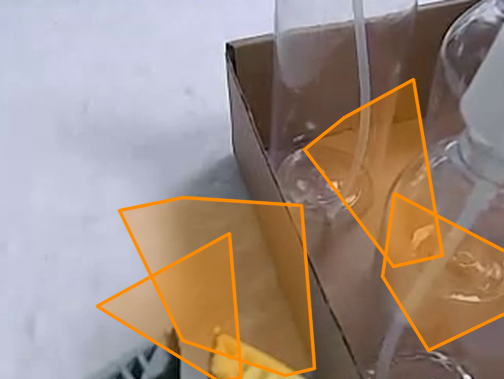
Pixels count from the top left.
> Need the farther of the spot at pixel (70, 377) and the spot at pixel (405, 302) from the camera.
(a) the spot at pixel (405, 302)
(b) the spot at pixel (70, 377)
(b) the spot at pixel (70, 377)
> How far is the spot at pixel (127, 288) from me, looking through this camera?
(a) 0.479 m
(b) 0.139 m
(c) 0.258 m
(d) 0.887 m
(c) 0.258 m
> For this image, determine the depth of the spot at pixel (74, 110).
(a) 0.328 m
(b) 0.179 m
(a) 0.328 m
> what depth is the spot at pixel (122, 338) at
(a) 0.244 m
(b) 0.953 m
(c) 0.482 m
(a) 0.244 m
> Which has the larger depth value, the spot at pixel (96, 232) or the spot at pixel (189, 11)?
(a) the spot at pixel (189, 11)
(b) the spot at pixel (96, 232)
(a) the spot at pixel (189, 11)
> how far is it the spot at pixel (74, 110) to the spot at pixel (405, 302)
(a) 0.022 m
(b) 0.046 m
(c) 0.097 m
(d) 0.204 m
(d) 0.204 m
